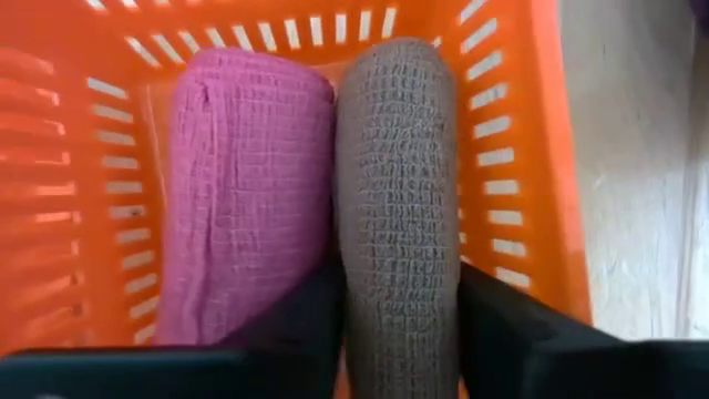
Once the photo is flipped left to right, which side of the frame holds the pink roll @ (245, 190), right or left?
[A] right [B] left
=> [A]
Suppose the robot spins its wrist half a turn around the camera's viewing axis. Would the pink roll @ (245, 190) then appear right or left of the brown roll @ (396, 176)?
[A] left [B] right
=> [B]
